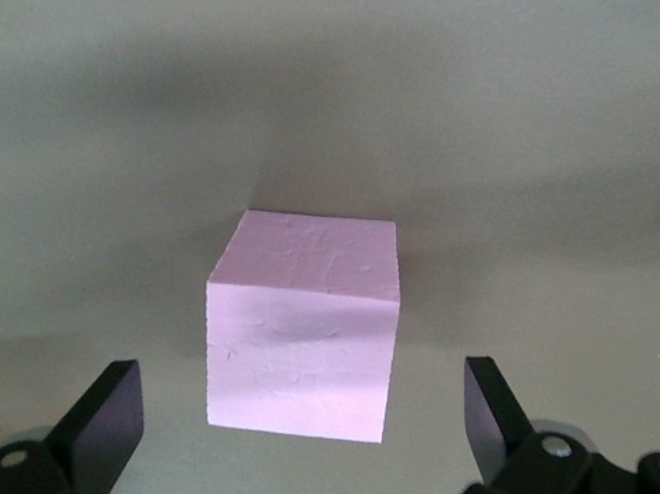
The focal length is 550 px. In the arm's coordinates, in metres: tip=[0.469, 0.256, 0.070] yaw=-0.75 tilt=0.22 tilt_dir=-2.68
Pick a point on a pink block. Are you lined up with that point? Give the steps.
Pink block: pixel (303, 287)
Spot straight below the gripper: (310, 331)
Offset right in the picture ~ -0.002 m
Offset up in the picture ~ 0.016 m
Picture right, in the arm's axes = (cos(yaw), sin(yaw)) = (cos(-0.75), sin(-0.75)) = (0.732, -0.682)
Picture up, in the arm's axes = (-sin(yaw), cos(yaw)) = (0.682, 0.732)
Move = offset right * picture right + offset up * picture up = -0.002 * (0.732, -0.682) + 0.016 * (0.682, 0.732) = (0.009, 0.013) m
Target = tip + move = (0.469, 0.256) + (0.009, 0.013) = (0.478, 0.269) m
Distance to move = sqrt(0.009**2 + 0.013**2) = 0.016 m
Lined up (within 0.02 m)? 0.016 < 0.02, so yes
